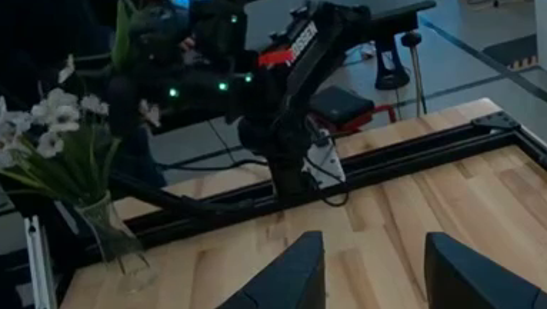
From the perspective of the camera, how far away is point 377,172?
0.725 m

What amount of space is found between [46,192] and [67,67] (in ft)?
0.492

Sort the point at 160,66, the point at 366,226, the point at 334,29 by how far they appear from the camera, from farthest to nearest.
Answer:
1. the point at 334,29
2. the point at 366,226
3. the point at 160,66

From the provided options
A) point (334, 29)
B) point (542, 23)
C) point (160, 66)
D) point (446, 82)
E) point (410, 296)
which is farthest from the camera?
point (446, 82)

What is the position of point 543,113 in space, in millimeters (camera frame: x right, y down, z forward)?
(1428, -218, 2301)

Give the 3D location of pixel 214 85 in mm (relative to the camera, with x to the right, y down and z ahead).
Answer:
(-69, -84, 588)

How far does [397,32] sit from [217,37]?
0.618 meters

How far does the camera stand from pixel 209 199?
788 millimetres

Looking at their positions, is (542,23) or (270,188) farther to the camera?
(542,23)

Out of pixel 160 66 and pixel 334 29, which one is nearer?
pixel 160 66

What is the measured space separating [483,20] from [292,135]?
3.760 meters

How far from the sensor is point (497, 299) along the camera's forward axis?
0.219 ft

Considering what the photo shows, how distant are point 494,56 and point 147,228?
3.033 meters

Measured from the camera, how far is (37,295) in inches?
26.91

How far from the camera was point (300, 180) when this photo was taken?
72.3 cm

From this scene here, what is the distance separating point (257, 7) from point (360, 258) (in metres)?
1.034

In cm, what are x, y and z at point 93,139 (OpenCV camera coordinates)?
(-21.3, -1.7, 59.0)

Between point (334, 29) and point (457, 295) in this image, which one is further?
point (334, 29)

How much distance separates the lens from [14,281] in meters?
0.781

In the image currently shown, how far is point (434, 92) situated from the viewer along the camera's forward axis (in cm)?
290.3

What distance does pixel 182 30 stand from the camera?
1.872ft

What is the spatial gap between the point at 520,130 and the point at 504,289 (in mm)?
729

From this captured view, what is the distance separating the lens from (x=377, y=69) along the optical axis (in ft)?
10.691
